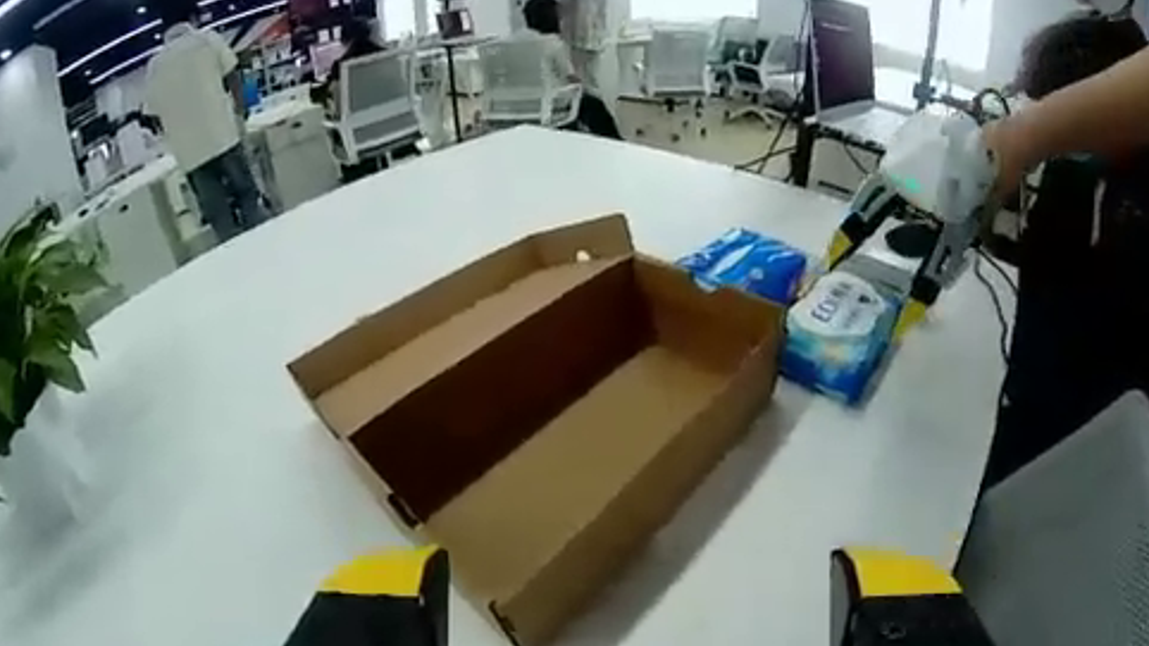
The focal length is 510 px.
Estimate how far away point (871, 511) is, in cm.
32.6
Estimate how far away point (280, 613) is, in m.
0.249
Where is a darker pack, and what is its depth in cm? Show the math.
Position in the image: (749, 261)
Endpoints: (697, 251), (801, 276)
Apparent span = √((801 - 697)² + (276 - 251)²) = 107 px
Physical span ≈ 11.3 cm
Depth = focal length × physical span / apparent span = 510 × 11.3 / 107 = 53.9 cm
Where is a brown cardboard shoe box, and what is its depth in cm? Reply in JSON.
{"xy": [554, 387], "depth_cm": 41.3}
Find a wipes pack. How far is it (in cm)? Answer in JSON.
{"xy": [840, 334], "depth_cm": 40.1}
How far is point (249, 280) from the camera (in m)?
0.625
